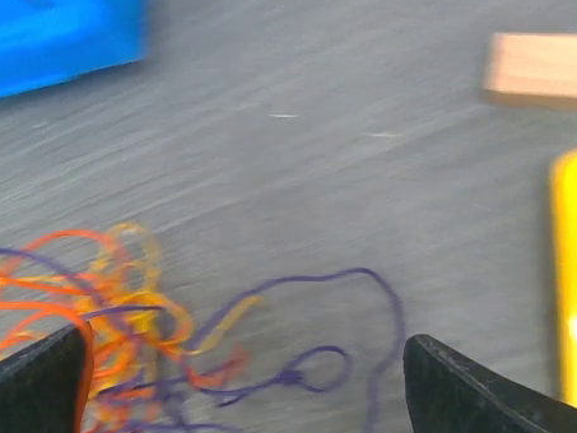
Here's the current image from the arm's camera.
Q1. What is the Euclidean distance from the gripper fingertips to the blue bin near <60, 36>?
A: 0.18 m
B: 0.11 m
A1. A: 0.18 m

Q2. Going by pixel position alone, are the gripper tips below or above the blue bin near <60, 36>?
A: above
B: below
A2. B: below

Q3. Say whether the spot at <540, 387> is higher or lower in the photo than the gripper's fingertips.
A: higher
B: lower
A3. B: lower

